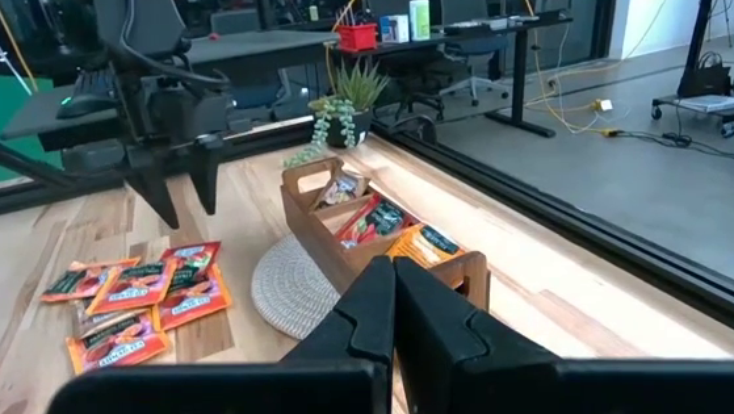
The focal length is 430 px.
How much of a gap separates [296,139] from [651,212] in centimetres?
199.2

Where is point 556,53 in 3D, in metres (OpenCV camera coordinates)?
(1.809, -1.475, 4.059)

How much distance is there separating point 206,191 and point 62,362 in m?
0.200

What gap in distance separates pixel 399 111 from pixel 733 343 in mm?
3516

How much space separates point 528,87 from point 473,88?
57.2 cm

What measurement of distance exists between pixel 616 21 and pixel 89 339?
590.0cm

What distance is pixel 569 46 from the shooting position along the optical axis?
4.981m

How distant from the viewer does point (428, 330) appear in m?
0.070

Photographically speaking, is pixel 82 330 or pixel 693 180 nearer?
pixel 82 330

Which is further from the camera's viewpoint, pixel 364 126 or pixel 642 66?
pixel 642 66

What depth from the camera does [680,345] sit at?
0.954ft

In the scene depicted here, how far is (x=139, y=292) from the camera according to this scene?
1.286 feet

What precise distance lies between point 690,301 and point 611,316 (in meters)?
0.060

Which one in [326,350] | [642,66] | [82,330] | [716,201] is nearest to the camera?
[326,350]

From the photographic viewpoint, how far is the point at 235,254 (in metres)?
0.453

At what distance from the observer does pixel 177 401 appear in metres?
0.034

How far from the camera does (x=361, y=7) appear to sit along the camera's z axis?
2.622m

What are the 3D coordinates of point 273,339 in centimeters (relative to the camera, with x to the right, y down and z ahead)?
(-7.3, 10.4, 33.2)

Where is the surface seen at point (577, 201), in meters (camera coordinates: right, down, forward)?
(1.095, -0.028, 2.229)

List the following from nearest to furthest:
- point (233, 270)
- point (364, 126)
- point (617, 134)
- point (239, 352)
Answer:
1. point (239, 352)
2. point (233, 270)
3. point (364, 126)
4. point (617, 134)

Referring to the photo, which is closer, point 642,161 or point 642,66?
point 642,161

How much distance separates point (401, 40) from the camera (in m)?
2.474

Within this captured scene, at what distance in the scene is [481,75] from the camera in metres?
4.340
